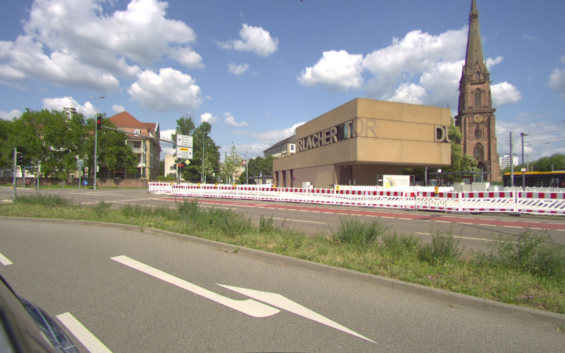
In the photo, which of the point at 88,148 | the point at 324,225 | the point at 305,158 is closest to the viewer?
the point at 324,225

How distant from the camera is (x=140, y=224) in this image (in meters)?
8.58

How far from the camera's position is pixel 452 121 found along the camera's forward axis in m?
24.7

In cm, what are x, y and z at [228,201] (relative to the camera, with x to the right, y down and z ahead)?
(-352, 183, 2092)

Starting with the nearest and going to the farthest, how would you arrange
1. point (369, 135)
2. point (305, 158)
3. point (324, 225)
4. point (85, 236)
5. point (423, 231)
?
point (85, 236), point (423, 231), point (324, 225), point (369, 135), point (305, 158)

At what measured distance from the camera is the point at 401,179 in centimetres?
2397

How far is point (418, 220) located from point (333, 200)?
1095cm

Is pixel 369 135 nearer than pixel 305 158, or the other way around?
pixel 369 135

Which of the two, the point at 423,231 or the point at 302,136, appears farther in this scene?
the point at 302,136

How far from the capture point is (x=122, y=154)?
7759 cm

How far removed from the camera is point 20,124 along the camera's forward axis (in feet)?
228

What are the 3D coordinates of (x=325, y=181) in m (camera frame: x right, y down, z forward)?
(4.34, 0.56, 26.65)

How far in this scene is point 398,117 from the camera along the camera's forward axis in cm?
2309

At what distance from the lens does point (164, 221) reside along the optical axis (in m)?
10.0

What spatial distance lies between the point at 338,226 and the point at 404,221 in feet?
10.3

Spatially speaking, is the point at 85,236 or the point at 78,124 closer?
the point at 85,236

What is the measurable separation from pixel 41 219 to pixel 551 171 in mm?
41562

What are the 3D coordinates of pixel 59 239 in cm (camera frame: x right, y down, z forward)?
(-534, 151, 718)

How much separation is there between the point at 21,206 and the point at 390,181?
916 inches

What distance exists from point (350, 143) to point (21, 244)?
795 inches

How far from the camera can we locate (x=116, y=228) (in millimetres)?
8677

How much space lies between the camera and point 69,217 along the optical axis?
10028mm

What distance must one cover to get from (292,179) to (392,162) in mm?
15170
